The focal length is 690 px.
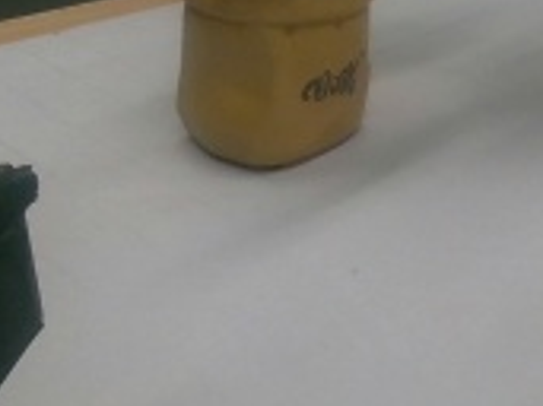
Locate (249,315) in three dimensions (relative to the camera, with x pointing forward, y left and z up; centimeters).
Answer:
(21.2, 0.6, -3.5)

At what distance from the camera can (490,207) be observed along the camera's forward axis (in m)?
0.26

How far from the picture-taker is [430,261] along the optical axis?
23.4 centimetres

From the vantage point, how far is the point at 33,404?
0.18 metres

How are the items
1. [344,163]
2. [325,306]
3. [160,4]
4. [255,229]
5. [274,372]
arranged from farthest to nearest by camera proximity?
[160,4] > [344,163] > [255,229] > [325,306] > [274,372]

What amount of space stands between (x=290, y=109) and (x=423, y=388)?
12.8 cm

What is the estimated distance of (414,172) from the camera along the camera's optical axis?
286 millimetres

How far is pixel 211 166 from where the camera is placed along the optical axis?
0.953 ft

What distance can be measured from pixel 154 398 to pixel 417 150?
0.557ft

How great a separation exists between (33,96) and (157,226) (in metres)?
0.14

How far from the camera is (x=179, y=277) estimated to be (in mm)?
228

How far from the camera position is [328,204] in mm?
265

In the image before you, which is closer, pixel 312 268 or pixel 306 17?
pixel 312 268

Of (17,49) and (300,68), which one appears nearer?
(300,68)

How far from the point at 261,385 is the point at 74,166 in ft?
0.47

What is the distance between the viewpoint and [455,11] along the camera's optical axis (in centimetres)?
47.3

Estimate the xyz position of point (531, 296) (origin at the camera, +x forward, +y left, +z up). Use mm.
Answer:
(217, -85, -30)
